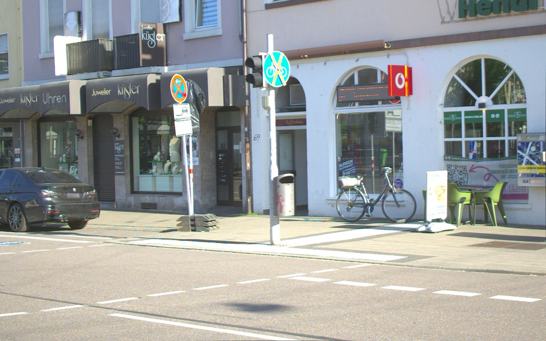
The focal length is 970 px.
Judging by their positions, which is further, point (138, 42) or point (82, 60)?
point (82, 60)

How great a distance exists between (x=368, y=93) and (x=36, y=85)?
449 inches

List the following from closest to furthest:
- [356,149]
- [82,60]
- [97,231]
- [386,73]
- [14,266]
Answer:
[14,266] < [97,231] < [386,73] < [356,149] < [82,60]

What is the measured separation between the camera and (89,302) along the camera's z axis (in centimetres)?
1018

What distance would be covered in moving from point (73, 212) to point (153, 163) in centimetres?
1046

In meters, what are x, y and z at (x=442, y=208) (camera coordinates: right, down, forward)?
(3.20, 0.78, 18.24)

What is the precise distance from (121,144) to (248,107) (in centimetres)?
568

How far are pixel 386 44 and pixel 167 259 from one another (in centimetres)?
908

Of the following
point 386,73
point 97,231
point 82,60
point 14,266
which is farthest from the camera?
point 82,60

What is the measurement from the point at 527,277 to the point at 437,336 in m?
4.04

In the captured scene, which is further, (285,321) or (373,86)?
(373,86)

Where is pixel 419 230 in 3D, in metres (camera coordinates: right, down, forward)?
(2.69, 1.15, 17.65)

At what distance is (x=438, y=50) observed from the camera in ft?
67.5

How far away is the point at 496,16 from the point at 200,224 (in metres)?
7.42

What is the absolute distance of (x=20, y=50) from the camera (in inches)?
1243

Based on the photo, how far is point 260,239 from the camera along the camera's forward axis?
16780 mm

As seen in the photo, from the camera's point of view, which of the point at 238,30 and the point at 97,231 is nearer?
the point at 97,231

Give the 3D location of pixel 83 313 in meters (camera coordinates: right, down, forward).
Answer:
(-1.82, 1.41, 9.46)

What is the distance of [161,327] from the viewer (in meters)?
8.48

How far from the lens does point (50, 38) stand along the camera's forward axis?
30412 millimetres

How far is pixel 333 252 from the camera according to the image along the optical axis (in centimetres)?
1467

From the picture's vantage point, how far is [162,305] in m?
9.82

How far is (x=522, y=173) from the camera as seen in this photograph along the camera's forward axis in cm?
1947
